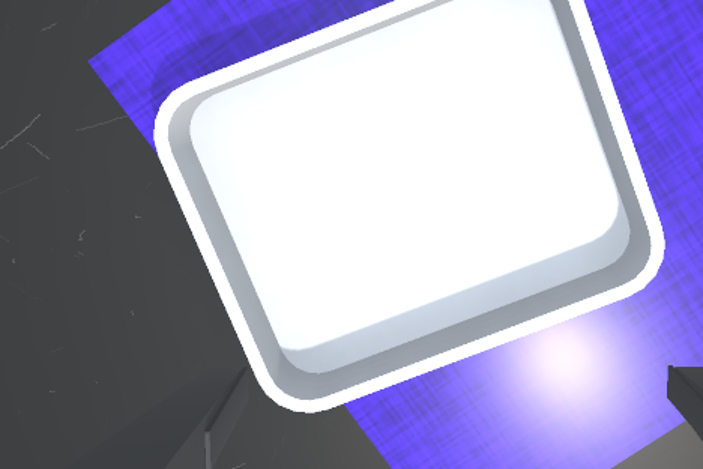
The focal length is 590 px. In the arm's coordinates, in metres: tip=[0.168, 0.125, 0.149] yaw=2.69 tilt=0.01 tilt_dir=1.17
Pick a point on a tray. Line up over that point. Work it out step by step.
Tray: pixel (413, 184)
Where the gripper would land: (426, 186)
Offset right in the image ≈ -0.008 m
Offset up in the image ≈ 0.002 m
Image right, in the arm's axes = (cos(yaw), sin(yaw)) = (cos(2.69), sin(2.69)) = (-0.900, 0.436)
Image up, in the arm's axes = (-sin(yaw), cos(yaw)) = (-0.436, -0.900)
Move = offset right · image right + offset up · image up = -0.008 · (-0.900, 0.436) + 0.002 · (-0.436, -0.900) = (0.006, -0.005) m
New position = tip + move = (0.168, 0.125) + (0.006, -0.005) = (0.174, 0.120) m
Length of the move = √(0.006² + (-0.005)²) = 0.008 m
Already lined up (within 0.02 m)? 0.008 < 0.02, so yes
